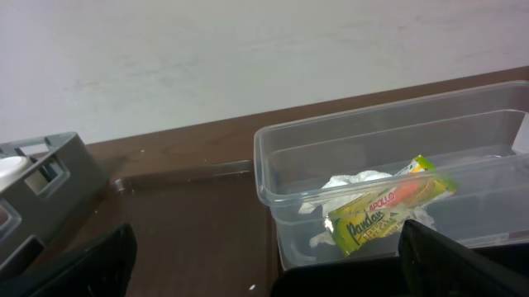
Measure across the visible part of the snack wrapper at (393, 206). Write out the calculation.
True span ~ 12.1 cm
Endpoints: (332, 235), (450, 180)
Apparent span = sqrt((450 - 332)**2 + (235 - 180)**2) = 130 px
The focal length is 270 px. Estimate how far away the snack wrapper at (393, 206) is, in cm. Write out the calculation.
Depth = focal length * true span / apparent span = 270 * 12.1 / 130 = 25.1 cm
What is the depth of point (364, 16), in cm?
51.7
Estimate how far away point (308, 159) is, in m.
0.338
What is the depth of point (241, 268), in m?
0.277
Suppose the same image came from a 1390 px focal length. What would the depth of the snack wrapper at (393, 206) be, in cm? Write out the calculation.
Depth = focal length * true span / apparent span = 1390 * 12.1 / 130 = 129.4 cm
